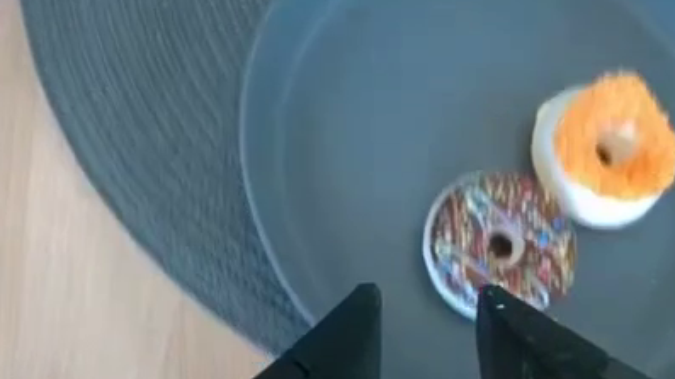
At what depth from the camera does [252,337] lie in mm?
171

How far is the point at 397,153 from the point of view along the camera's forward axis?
192 mm

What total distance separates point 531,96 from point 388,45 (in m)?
0.057

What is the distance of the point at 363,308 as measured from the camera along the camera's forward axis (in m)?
0.093

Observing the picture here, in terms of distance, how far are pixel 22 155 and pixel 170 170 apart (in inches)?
1.81

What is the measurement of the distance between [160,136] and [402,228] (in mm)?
86

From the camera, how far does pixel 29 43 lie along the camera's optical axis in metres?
0.193

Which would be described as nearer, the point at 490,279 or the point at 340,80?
the point at 490,279

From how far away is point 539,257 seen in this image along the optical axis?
0.167 m

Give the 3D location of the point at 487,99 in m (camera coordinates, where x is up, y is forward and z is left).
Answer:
(0.033, 0.203, -0.056)

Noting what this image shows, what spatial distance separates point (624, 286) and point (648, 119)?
5.8 centimetres

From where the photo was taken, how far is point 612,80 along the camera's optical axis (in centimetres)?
18.0

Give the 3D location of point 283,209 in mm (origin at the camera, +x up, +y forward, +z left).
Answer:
(-7, 175, 17)

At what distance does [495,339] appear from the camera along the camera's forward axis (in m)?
0.087

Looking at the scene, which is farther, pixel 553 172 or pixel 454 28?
pixel 454 28

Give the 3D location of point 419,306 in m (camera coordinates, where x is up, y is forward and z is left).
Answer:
(-0.038, 0.175, -0.027)

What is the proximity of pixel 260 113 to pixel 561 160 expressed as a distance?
0.322ft

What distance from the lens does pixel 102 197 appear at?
0.180 metres

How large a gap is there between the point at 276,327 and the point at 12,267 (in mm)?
82

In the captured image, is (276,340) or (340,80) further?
(340,80)

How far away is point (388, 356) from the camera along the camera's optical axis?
16.7cm
